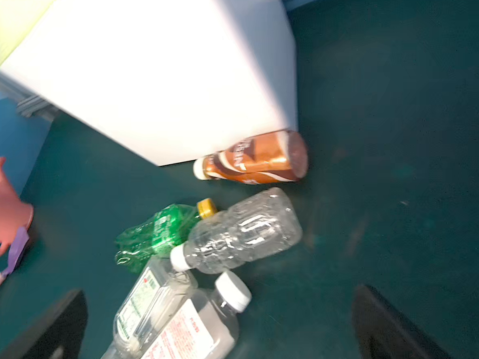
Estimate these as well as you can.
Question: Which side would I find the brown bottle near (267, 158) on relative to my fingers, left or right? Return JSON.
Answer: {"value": "right"}

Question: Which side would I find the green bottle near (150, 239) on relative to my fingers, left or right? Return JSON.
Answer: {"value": "left"}

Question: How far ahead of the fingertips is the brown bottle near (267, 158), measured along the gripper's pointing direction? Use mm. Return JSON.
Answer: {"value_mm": 219}

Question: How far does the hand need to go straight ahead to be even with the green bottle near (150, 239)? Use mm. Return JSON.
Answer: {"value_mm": 225}

